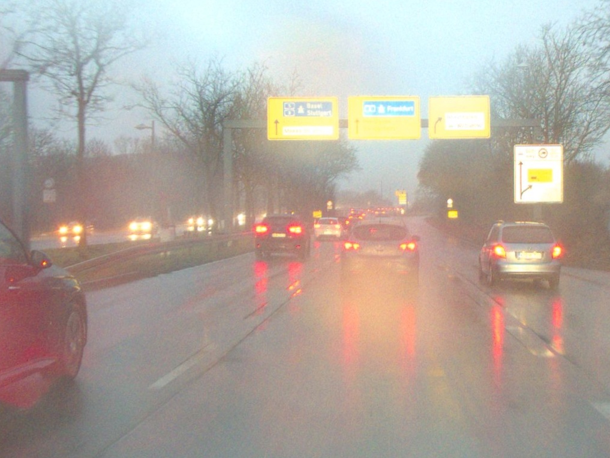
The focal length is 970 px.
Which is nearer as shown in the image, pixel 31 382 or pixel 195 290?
pixel 31 382

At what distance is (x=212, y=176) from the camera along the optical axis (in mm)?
47527

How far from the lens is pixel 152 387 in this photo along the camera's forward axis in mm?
8950

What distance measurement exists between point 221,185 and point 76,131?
13532 millimetres

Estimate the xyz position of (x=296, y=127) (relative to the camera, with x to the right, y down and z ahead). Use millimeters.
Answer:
(-398, -4718, 47465)

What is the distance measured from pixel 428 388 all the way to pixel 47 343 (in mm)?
40092

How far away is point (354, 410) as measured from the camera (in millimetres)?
47091

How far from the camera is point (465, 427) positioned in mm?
46609

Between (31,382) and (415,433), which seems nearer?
(31,382)

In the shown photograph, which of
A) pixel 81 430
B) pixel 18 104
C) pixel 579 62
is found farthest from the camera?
pixel 579 62

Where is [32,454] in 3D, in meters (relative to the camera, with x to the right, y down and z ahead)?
(-1.77, 1.40, 6.56)

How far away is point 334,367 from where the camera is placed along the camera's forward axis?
4744 cm

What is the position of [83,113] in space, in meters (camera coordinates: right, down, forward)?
(-7.57, -3.77, 34.10)

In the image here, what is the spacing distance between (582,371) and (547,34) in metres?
15.7

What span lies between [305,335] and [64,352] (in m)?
39.2

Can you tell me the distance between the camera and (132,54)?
3480cm

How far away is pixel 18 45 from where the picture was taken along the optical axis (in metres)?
24.9

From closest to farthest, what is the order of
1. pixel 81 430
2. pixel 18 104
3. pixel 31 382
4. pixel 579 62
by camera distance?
1. pixel 81 430
2. pixel 31 382
3. pixel 18 104
4. pixel 579 62

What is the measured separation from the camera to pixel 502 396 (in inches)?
1831

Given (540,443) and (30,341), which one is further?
(540,443)

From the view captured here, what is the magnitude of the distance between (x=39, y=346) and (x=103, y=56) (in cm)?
2834

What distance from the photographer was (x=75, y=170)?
111 ft

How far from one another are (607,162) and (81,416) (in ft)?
137
